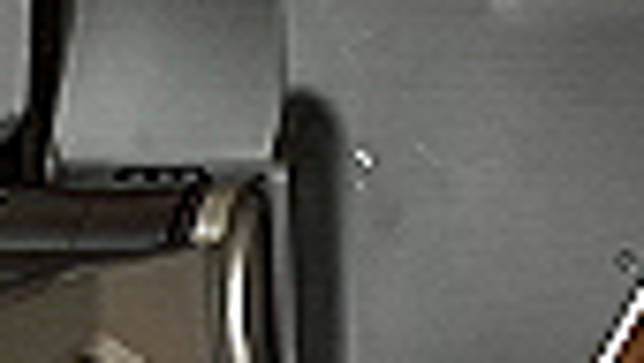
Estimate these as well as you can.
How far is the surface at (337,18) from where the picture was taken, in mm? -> 411
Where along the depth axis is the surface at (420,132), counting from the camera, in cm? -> 40.0
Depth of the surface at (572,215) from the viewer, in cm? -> 38.7
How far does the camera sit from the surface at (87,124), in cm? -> 49.6
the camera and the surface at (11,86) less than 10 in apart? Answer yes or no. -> no
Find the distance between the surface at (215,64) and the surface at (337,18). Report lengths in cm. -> 9.7
